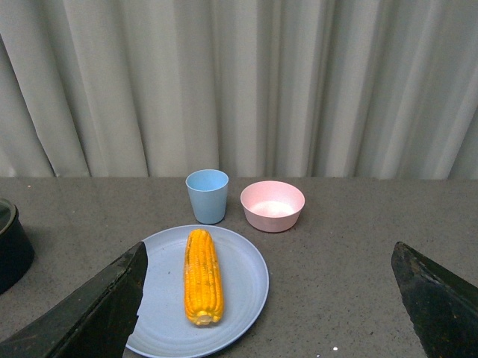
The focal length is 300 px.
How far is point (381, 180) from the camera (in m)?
0.71
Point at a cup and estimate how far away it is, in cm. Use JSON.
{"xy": [207, 195], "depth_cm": 51.8}
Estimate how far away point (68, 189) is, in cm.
67.4
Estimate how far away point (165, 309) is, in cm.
39.8
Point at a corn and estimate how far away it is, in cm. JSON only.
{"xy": [203, 277], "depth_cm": 38.6}
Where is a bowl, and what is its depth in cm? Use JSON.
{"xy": [272, 205], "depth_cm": 60.3}
